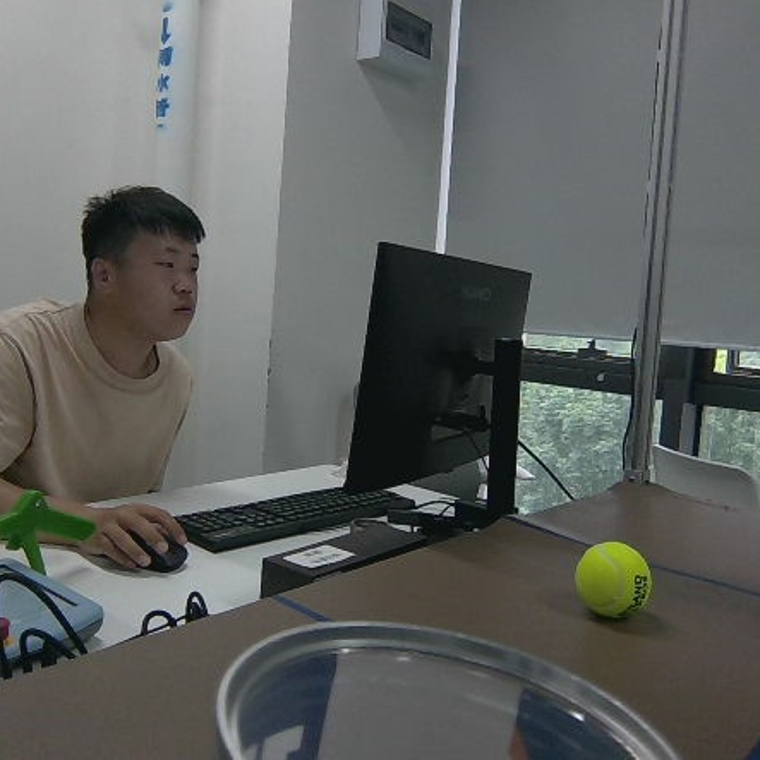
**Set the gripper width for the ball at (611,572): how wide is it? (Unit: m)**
Roughly 0.067 m

